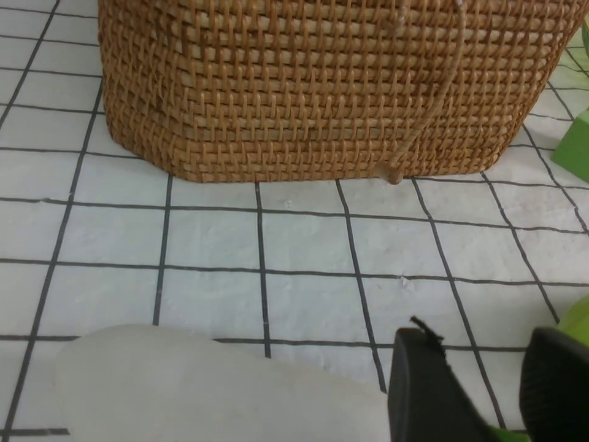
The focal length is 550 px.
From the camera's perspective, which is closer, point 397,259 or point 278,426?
point 278,426

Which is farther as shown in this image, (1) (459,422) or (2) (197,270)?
(2) (197,270)

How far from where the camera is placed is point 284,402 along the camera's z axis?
0.217 meters

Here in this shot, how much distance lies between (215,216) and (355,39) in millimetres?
108

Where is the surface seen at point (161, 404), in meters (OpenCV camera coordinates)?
(-0.050, 0.069, 0.207)

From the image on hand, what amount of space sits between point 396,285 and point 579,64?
33.0 cm

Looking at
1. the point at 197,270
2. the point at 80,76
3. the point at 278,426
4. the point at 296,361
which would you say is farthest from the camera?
the point at 80,76

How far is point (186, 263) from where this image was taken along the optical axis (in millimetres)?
257

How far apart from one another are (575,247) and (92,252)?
0.841 ft

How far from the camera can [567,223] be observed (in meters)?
0.329

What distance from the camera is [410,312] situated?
0.858ft

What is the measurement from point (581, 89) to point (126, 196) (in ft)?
1.203

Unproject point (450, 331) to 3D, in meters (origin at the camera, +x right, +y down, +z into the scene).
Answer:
(0.071, 0.051, 0.258)

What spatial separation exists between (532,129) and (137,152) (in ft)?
0.885

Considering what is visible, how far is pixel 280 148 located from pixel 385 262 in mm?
80

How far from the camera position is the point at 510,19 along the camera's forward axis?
0.272m

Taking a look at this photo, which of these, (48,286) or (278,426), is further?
(48,286)

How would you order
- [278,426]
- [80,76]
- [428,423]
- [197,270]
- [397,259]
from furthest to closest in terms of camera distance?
[80,76], [397,259], [197,270], [278,426], [428,423]

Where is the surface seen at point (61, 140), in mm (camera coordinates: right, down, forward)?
(-129, -44, 302)

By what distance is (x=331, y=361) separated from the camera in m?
0.234

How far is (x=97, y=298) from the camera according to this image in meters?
0.236

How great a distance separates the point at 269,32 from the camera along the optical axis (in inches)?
9.58

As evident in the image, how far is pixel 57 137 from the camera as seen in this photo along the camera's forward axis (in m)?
0.304
